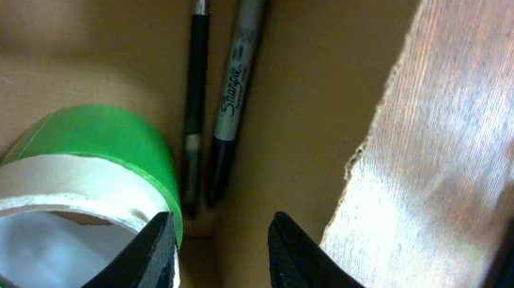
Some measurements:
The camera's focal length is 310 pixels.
the Sharpie marker at pixel [235, 82] distance along gripper axis: 3.4 inches.
the cream tape roll at pixel [38, 189] offset from gripper (L/R): 2.3 inches left.
remaining gripper advance to the green tape roll at pixel [115, 142]: 1.7 inches.
TCP correction for the black pen at pixel [196, 72]: 0.6 inches left, 0.9 inches up.
remaining stroke from the jaw tips to the black pen at pixel [196, 72]: 3.4 inches.
Vertical fingertip aim correction toward the Sharpie marker at pixel [235, 82] (wrist cam): Up.
the cream tape roll at pixel [38, 189] vert. offset from the tool axis, wrist cam: 0.4 inches up.
